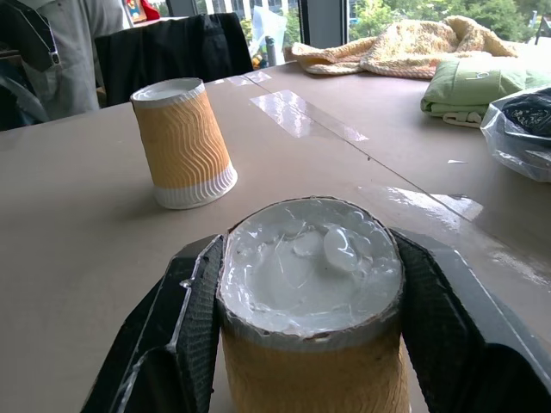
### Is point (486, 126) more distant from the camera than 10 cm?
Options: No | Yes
Yes

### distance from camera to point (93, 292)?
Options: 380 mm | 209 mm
209 mm

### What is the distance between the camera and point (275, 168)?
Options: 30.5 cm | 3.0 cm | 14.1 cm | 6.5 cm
30.5 cm

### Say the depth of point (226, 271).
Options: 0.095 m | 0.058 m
0.095 m

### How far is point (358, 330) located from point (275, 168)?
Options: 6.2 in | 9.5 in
9.5 in

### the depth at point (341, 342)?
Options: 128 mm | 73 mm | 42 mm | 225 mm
73 mm

